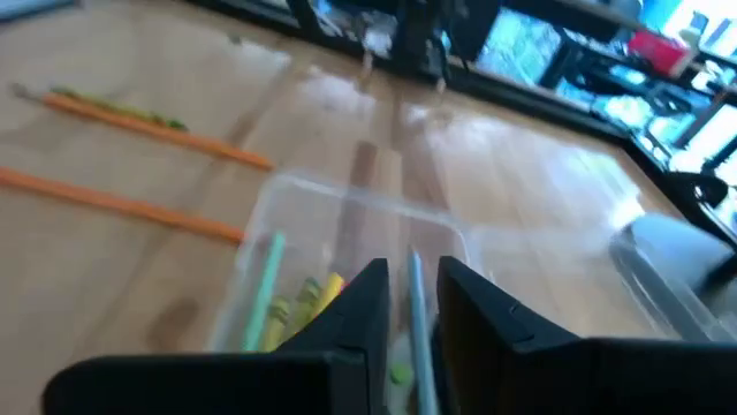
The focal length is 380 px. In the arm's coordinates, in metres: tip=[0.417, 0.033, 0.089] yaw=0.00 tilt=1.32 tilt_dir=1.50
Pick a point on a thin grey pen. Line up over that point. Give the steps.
Thin grey pen: pixel (417, 329)
Spot straight below the gripper: below the image
Offset right in the image ≈ 0.034 m
Offset up in the image ≈ 0.045 m
Image right, in the arm's axes = (cos(yaw), sin(yaw)) = (cos(0.00), sin(0.00)) = (1.000, 0.000)
Image up, in the arm's axes = (-sin(yaw), cos(yaw)) = (0.000, 1.000)
Move = offset right × image right + offset up × image up = 0.034 × (1.000, 0.000) + 0.045 × (0.000, 1.000) = (0.034, 0.045) m
New position = tip + move = (0.417, 0.033) + (0.034, 0.045) = (0.451, 0.078) m
Distance to move = √(0.034² + 0.045²) = 0.056 m
Already lined up (within 0.02 m)? 0.056 ≥ 0.02, so no
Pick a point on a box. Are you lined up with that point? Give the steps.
Box: pixel (347, 232)
Spot straight below the gripper: below the image
Offset right in the image ≈ -0.006 m
Offset up in the image ≈ 0.119 m
Image right, in the arm's axes = (cos(yaw), sin(yaw)) = (cos(0.00), sin(0.00)) = (1.000, 0.000)
Image up, in the arm's axes = (-sin(yaw), cos(yaw)) = (0.000, 1.000)
Move = offset right × image right + offset up × image up = -0.006 × (1.000, 0.000) + 0.119 × (0.000, 1.000) = (-0.006, 0.119) m
New position = tip + move = (0.417, 0.033) + (-0.006, 0.119) = (0.411, 0.152) m
Distance to move = √((-0.006)² + 0.119²) = 0.119 m
Lined up (within 0.02 m)? 0.119 ≥ 0.02, so no
